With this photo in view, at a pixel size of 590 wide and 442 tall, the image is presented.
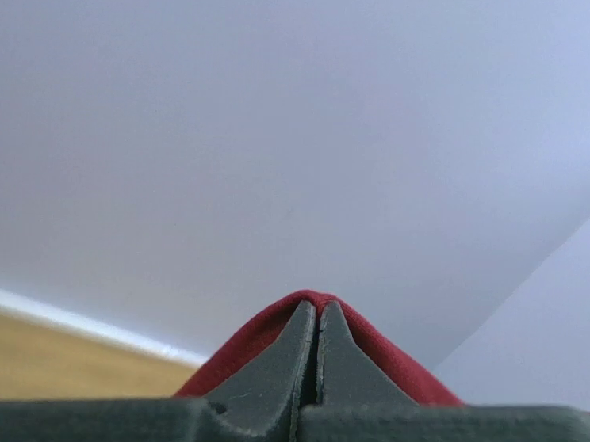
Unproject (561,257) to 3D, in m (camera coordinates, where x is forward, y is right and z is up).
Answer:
(1.023, 0.557, -0.076)

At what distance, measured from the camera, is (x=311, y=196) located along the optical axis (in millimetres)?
826

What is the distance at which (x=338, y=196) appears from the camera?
838 mm

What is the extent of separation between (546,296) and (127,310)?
2.662 ft

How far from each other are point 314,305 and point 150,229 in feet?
2.241

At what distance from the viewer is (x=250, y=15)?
663mm

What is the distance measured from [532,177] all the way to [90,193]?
2.421 ft

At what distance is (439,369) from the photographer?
1145 millimetres

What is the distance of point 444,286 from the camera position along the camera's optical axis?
101.3cm

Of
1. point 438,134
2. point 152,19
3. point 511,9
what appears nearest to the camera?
point 152,19

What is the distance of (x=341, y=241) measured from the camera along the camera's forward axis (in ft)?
2.911

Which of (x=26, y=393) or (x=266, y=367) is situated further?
(x=26, y=393)

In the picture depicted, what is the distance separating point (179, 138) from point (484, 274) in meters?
0.660

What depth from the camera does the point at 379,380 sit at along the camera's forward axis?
0.280 feet

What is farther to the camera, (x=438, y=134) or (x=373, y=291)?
(x=373, y=291)

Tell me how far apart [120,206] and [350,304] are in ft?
1.475

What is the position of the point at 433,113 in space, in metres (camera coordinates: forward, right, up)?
(0.796, 0.217, 0.167)

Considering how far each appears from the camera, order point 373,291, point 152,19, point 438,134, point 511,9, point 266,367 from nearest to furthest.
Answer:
point 266,367
point 152,19
point 511,9
point 438,134
point 373,291

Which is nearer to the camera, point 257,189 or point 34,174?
point 34,174

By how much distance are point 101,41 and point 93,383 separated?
1.492 feet

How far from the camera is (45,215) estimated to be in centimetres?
73.5

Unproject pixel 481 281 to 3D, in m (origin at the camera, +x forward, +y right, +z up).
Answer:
(1.032, 0.388, -0.125)

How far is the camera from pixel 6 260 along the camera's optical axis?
2.471ft
